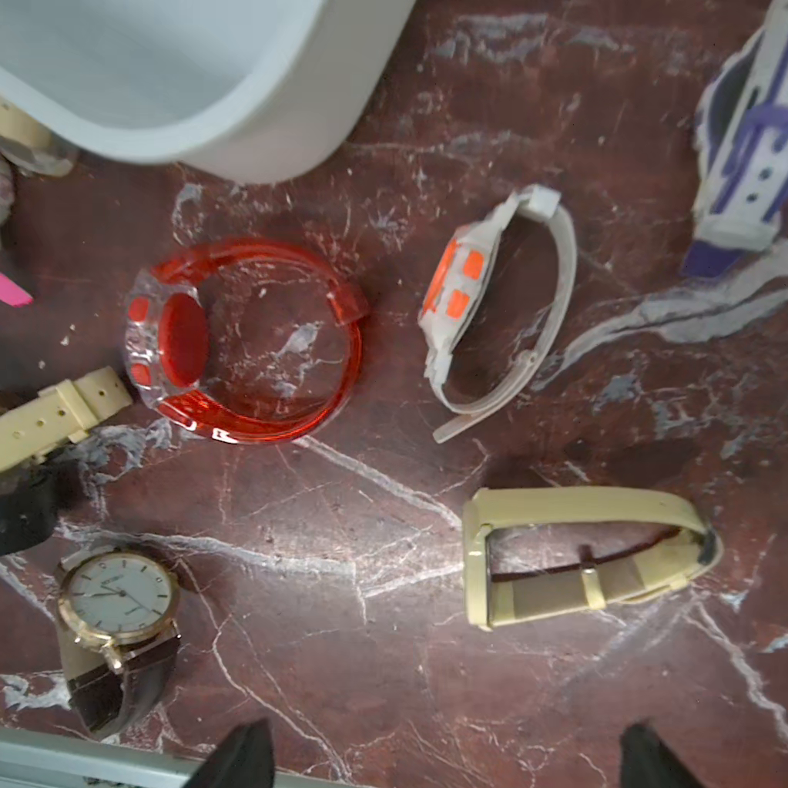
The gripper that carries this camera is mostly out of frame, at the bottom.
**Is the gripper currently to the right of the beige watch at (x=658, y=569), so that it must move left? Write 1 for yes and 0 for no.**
0

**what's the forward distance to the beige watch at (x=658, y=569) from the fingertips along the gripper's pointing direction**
3 in

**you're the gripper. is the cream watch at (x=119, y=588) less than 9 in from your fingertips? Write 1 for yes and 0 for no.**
1

